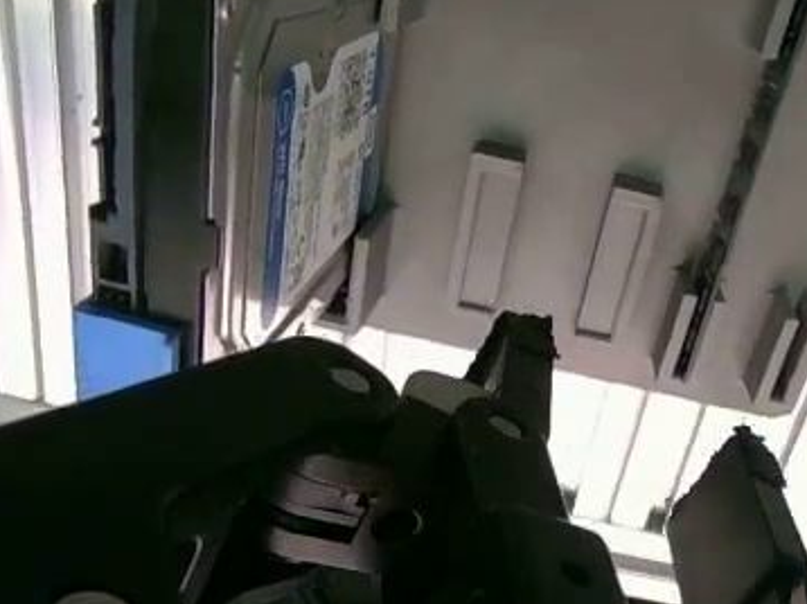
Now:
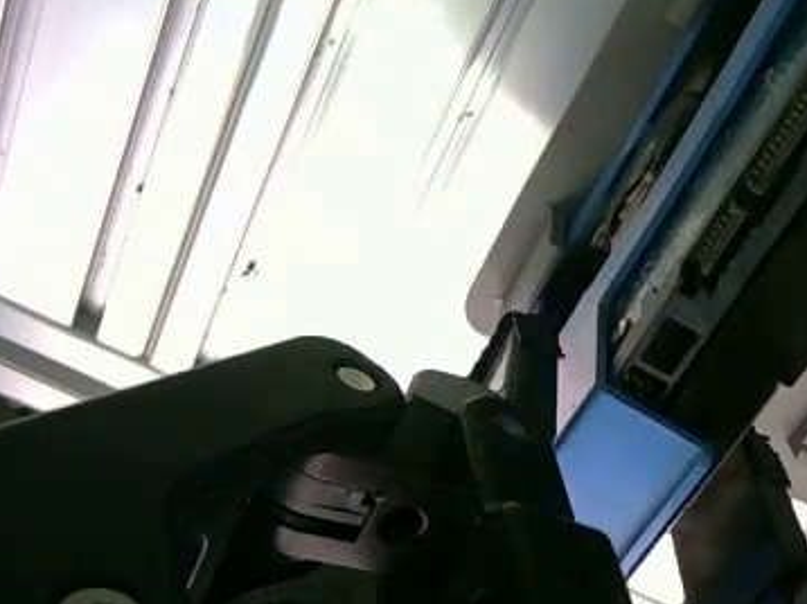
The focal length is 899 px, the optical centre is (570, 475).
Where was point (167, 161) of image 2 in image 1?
out of view
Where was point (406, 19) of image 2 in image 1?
hidden
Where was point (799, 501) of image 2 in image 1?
[610, 383]
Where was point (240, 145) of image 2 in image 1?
[38, 206]
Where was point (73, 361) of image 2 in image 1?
out of view
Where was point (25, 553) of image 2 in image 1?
on the gripper
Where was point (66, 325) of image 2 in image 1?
out of view
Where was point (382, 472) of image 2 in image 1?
on the gripper
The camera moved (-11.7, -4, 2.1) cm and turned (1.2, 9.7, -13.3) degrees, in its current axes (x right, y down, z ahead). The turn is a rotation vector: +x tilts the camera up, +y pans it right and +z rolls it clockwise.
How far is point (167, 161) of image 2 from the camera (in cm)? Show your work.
In image 1: out of view, so can't triangulate
Depth ≈ 26.8 cm
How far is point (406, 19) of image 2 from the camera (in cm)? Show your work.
In image 1: hidden, so can't triangulate
Depth ≈ 24.8 cm
